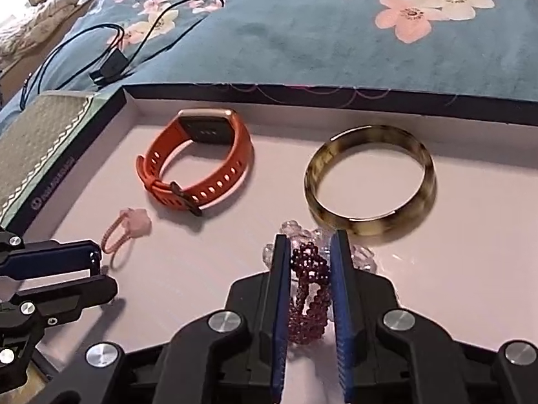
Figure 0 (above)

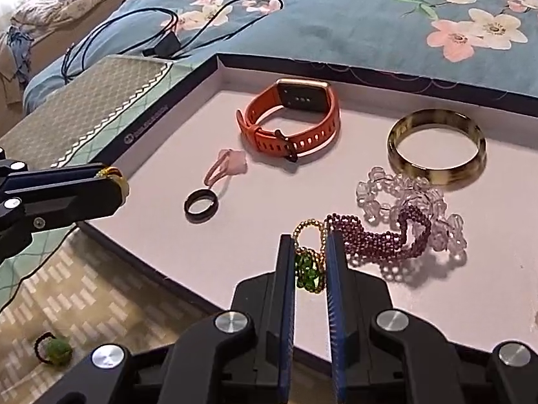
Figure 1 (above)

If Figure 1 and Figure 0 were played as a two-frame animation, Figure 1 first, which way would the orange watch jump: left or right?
left
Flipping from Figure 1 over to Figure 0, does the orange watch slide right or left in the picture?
left
